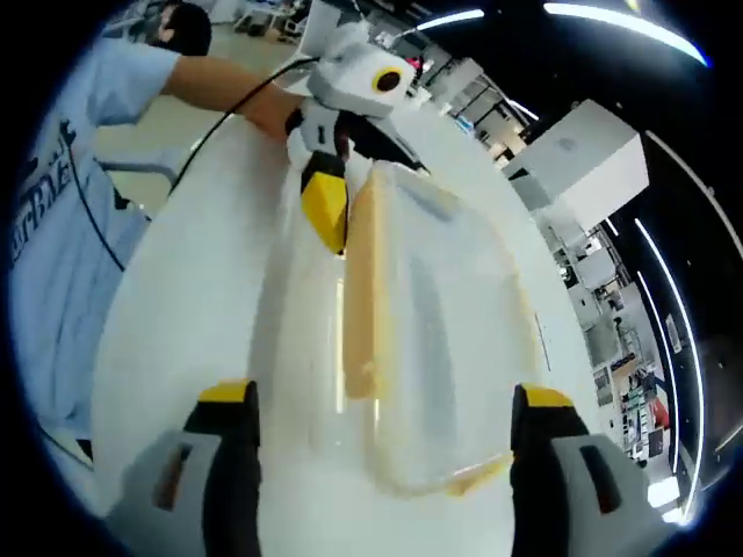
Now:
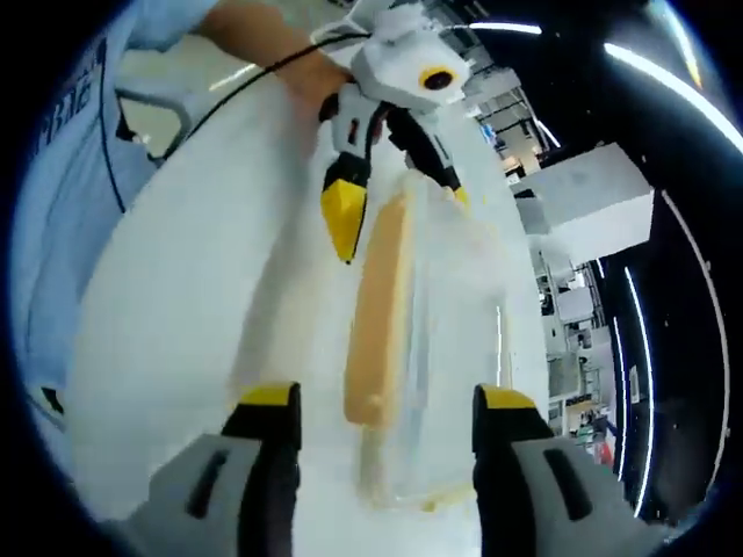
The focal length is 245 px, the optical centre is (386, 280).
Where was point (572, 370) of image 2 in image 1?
[610, 335]
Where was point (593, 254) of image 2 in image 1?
[601, 214]
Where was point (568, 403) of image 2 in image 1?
[613, 368]
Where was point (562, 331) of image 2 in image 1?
[591, 299]
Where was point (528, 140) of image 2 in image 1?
[508, 122]
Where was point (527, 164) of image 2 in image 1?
[513, 145]
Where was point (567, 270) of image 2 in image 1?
[580, 238]
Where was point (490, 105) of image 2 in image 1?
[461, 98]
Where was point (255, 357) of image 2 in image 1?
[264, 368]
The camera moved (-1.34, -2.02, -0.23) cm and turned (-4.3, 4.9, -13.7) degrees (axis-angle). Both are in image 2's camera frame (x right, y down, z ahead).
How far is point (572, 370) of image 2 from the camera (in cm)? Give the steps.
Same point in image 1: (610, 335)
Lens distortion: too large to triangulate
Depth ≈ 150.2 cm
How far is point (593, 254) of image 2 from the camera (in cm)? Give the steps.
Same point in image 1: (601, 214)
Lens distortion: too large to triangulate
Depth ≈ 255.7 cm
